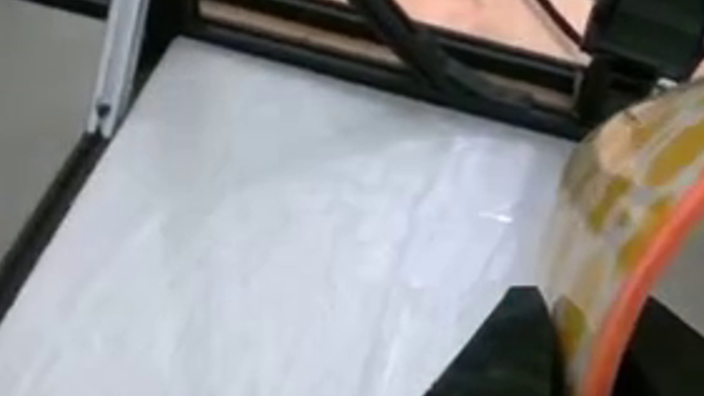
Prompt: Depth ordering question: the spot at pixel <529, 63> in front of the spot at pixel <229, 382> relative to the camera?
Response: No.

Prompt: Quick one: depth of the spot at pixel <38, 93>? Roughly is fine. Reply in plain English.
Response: In this image, the depth of the spot at pixel <38, 93> is roughly 1743 mm.

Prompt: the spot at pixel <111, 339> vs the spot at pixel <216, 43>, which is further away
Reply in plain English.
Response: Of the pair the spot at pixel <111, 339> and the spot at pixel <216, 43>, the one farther out is the spot at pixel <216, 43>.

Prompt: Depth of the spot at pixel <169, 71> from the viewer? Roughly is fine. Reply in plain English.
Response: From the viewpoint of this photo, the spot at pixel <169, 71> is 650 mm away.

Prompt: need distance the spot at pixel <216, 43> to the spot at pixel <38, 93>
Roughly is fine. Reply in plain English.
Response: The vector from the spot at pixel <216, 43> to the spot at pixel <38, 93> has a length of 1199 mm.

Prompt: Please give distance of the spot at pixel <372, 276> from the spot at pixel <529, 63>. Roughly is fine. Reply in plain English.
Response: The distance from the spot at pixel <372, 276> to the spot at pixel <529, 63> is 228 mm.

